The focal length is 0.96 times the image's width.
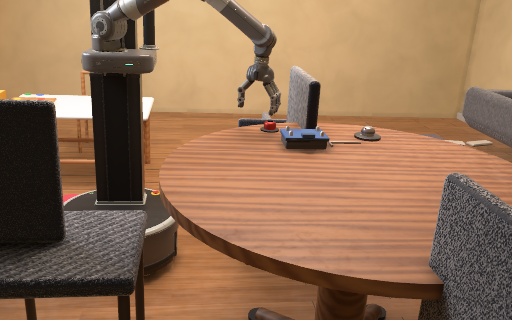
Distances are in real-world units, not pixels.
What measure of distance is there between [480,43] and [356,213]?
15.853ft

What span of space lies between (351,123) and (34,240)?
421.1cm

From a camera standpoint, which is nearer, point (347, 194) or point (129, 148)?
point (347, 194)

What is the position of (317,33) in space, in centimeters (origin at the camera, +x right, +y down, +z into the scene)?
(66.3, -136.4, 529.7)

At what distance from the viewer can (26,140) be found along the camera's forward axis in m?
1.44

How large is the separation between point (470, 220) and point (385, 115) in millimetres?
4939

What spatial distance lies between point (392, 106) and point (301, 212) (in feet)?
15.28

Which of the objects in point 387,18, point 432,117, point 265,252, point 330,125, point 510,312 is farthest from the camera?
point 432,117

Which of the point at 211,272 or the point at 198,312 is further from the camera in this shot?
the point at 211,272

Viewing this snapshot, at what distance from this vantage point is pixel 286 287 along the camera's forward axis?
2.32m

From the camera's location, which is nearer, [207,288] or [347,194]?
[347,194]

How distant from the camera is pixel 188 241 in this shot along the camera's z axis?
8.806 ft

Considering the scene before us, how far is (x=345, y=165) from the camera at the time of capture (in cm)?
170.7

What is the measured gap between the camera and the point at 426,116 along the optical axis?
227.41 inches

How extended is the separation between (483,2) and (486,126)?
2.14m

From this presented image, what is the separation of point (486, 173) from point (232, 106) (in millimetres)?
3943

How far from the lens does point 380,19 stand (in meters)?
5.33

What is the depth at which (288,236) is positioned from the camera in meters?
1.19

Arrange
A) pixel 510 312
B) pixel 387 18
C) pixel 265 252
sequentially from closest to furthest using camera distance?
pixel 510 312 → pixel 265 252 → pixel 387 18

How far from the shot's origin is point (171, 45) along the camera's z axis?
515.1cm

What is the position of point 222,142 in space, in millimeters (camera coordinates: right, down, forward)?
(-129, -67, 1885)

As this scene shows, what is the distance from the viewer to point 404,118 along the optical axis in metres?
5.68

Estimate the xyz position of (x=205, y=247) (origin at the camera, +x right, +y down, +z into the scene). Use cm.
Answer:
(-27.1, 46.9, 263.2)
